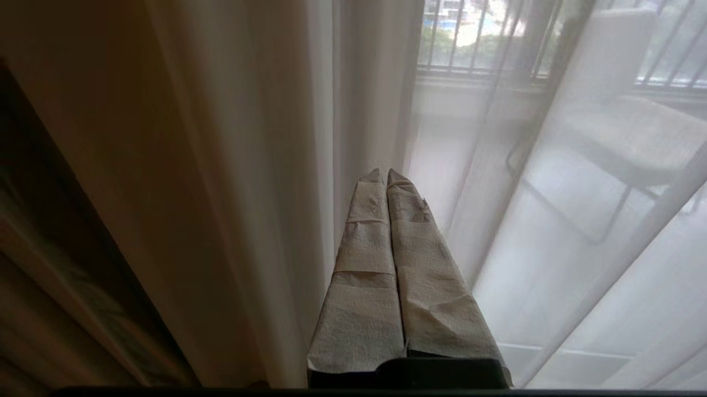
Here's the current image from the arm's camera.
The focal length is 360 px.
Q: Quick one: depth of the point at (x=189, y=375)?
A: 84 cm
